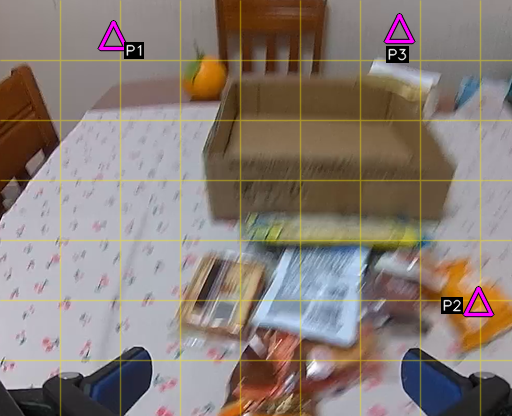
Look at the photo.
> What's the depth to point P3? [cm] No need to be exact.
131 cm
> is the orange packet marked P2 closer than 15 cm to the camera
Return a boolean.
False
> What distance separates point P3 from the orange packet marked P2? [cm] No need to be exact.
135 cm
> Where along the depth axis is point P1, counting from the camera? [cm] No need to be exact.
135 cm
